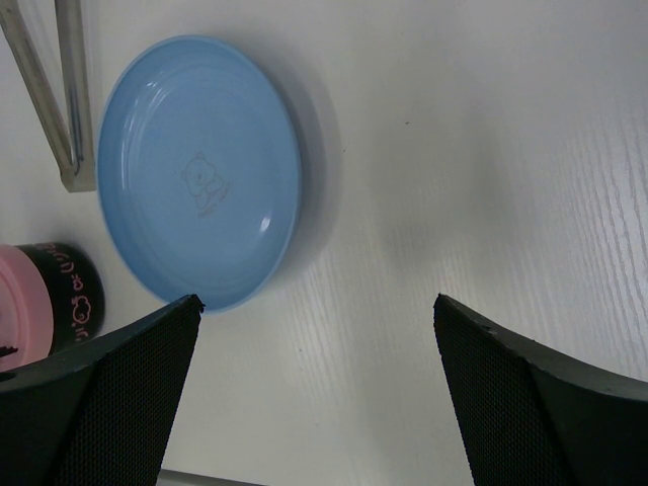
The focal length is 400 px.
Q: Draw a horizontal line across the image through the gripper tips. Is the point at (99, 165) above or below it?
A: Above.
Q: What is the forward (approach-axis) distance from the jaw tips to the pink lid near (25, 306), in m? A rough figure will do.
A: About 0.09 metres.
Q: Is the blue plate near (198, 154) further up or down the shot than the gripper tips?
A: Up.
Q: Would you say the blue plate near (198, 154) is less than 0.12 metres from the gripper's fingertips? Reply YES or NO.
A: NO.
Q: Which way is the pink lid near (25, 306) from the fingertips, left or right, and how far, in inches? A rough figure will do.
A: Left by 10 inches.
